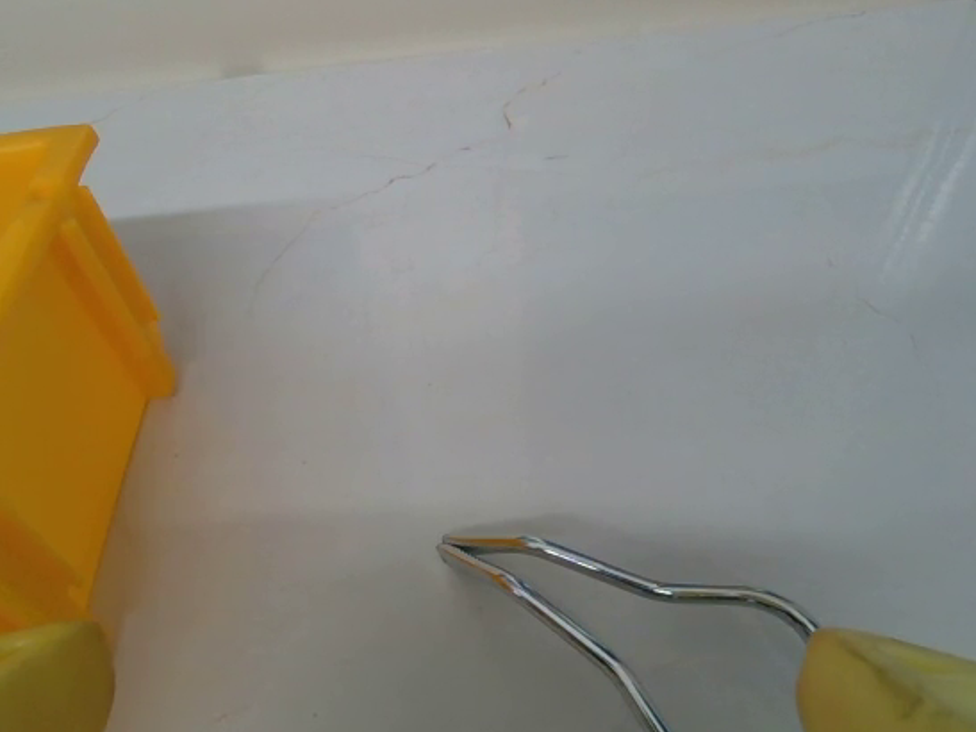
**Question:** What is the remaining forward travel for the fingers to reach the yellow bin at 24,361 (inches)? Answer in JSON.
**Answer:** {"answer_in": 3.0}

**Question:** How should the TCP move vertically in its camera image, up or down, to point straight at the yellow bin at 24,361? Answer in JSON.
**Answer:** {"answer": "up"}

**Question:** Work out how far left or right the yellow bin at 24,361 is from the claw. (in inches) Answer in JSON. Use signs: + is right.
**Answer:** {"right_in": -3.9}

